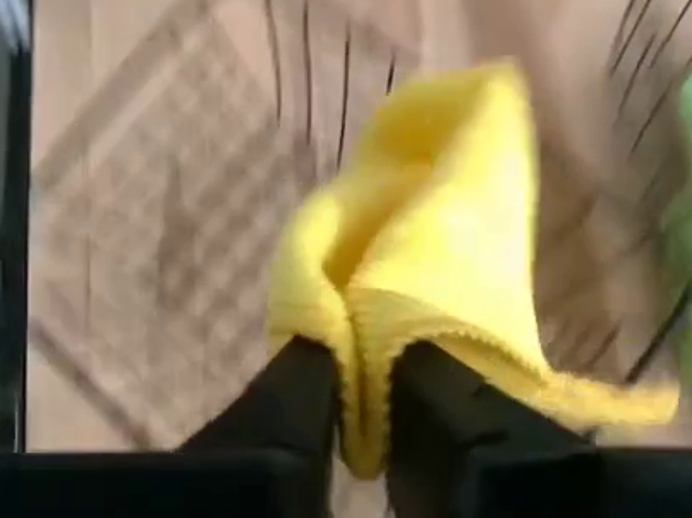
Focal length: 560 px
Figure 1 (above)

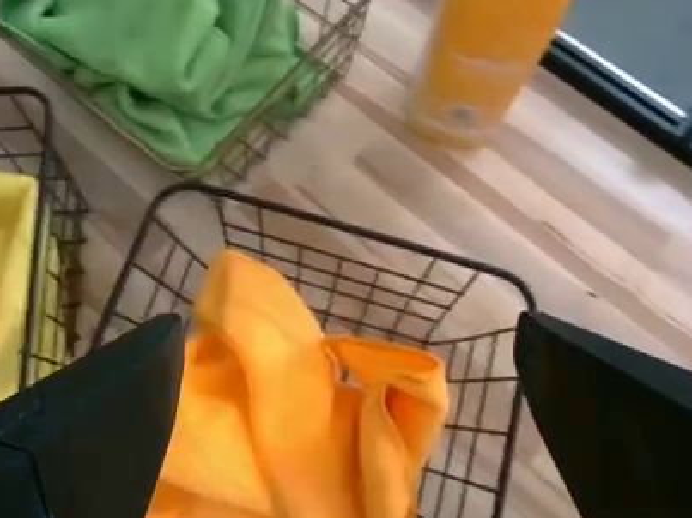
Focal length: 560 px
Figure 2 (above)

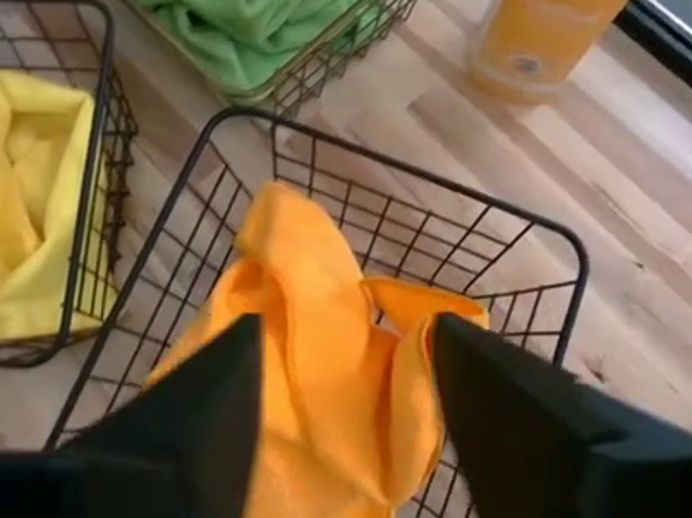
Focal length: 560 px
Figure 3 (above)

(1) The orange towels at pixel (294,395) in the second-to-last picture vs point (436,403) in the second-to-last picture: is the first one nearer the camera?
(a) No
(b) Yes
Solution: a
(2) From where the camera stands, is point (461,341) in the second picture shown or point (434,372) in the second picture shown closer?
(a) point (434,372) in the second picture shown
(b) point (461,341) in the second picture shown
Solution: a
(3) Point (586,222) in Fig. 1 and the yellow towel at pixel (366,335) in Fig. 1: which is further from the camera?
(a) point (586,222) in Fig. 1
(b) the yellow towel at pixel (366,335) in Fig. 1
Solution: a
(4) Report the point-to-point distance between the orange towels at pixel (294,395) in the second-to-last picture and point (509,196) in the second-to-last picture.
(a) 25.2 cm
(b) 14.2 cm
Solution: a
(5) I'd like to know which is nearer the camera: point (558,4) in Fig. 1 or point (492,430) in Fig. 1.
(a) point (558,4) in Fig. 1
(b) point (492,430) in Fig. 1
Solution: b
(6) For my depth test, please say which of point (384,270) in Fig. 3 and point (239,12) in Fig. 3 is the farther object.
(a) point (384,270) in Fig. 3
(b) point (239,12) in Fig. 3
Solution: a
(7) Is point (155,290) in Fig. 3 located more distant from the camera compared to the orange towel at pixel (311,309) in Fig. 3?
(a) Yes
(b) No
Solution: a
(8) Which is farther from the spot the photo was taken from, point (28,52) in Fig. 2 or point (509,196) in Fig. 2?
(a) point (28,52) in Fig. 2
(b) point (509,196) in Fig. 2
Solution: b
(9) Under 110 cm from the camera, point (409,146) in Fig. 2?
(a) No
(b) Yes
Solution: b
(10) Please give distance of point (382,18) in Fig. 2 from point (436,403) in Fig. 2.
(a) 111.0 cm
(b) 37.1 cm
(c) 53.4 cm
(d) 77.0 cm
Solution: b
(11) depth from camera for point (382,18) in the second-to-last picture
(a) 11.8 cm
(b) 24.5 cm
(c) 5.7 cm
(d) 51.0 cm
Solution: d
